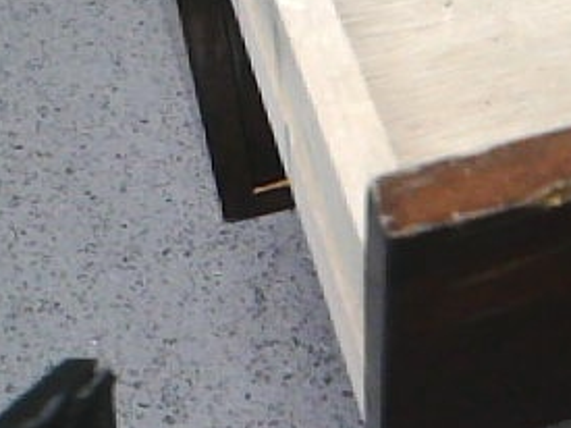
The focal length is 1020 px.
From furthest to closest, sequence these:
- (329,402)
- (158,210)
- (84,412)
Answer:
1. (158,210)
2. (329,402)
3. (84,412)

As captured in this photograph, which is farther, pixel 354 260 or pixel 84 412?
pixel 354 260

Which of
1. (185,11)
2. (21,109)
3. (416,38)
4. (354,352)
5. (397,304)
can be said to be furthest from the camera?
(21,109)

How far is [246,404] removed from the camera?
317mm

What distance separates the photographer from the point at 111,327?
33.7cm

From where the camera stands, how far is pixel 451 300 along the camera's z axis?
137mm

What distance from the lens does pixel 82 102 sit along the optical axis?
401 mm

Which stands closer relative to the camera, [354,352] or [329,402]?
[354,352]

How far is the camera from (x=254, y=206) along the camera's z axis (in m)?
0.354

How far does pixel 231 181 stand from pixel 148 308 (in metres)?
0.049

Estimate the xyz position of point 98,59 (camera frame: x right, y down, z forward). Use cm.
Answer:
(-7.4, -6.2, 41.5)

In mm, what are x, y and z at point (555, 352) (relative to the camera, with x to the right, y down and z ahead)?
(42, 21, 156)

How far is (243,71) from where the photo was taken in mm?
304

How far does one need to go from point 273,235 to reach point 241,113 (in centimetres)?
5.3

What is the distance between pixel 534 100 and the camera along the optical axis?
232mm

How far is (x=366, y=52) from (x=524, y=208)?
0.400 feet

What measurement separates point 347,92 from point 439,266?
36mm

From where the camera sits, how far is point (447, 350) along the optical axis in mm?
149

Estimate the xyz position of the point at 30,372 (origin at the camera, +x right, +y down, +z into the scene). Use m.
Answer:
(-0.077, 0.048, 0.330)

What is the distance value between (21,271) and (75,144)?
57 millimetres

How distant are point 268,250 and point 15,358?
8.5cm

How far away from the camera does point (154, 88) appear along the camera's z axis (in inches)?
15.85

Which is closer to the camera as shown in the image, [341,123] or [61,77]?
[341,123]
